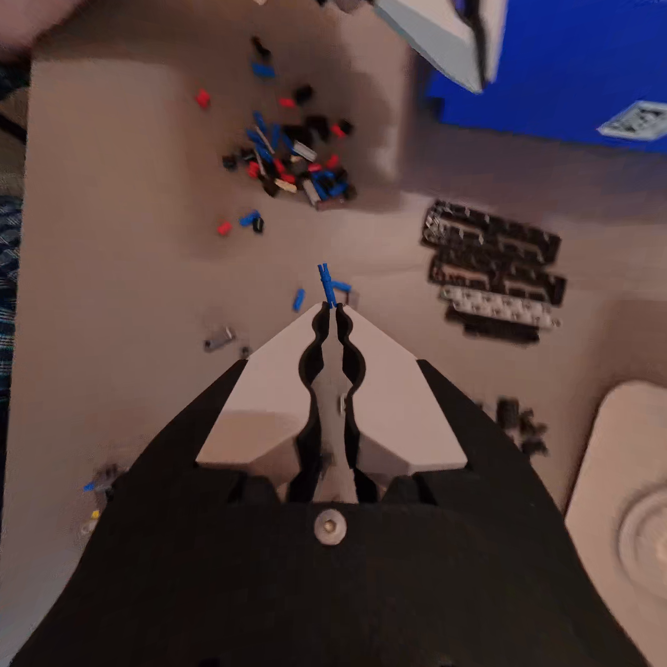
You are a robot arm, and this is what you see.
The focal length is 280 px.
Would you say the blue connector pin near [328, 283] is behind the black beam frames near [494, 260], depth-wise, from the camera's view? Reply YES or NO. NO
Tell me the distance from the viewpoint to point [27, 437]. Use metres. 0.210 m
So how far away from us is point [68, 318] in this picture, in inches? 8.3 in
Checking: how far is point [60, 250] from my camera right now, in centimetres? 20.9 cm
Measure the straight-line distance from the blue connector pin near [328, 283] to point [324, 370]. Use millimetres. 86 mm
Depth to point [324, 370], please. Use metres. 0.218 m
